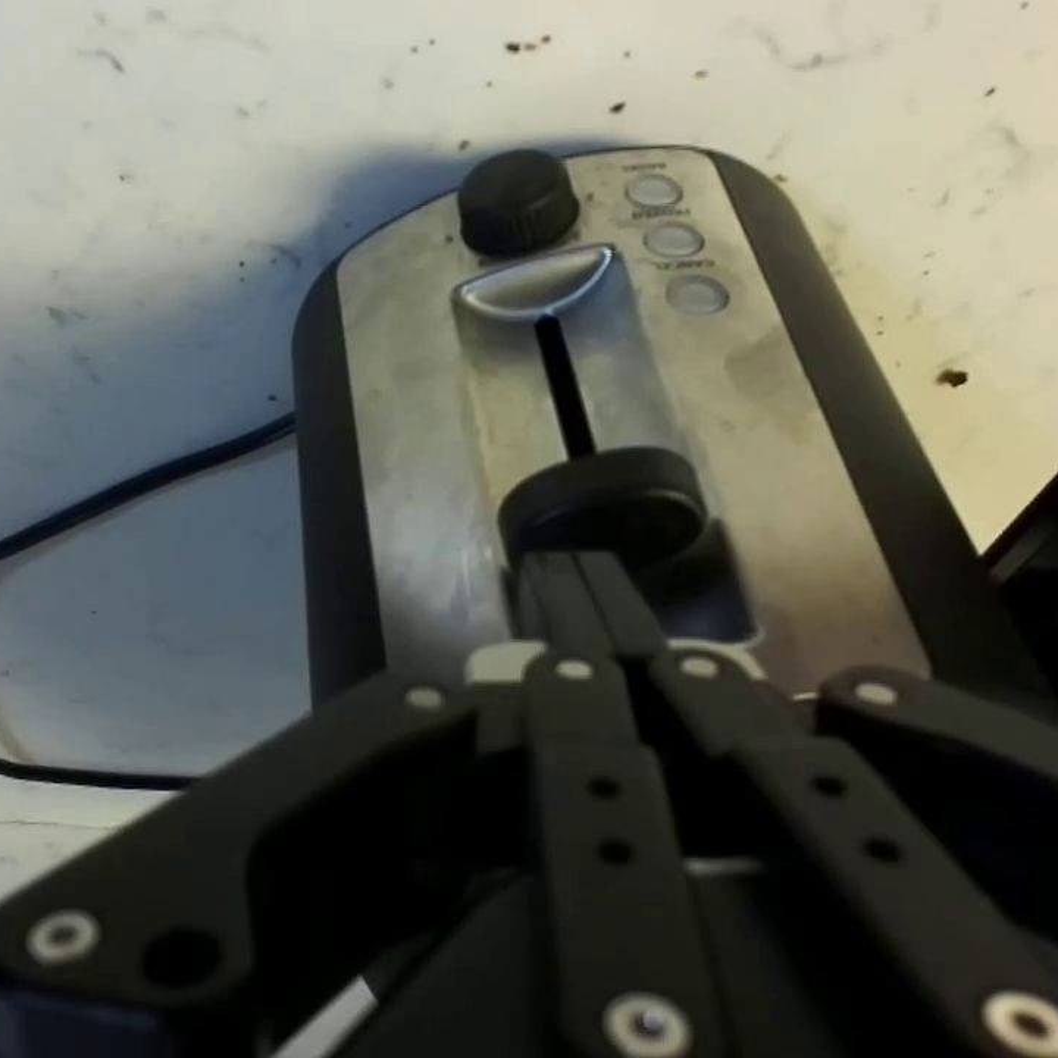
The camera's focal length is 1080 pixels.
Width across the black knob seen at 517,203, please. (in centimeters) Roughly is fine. 3 cm
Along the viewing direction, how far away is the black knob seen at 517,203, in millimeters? 250 mm
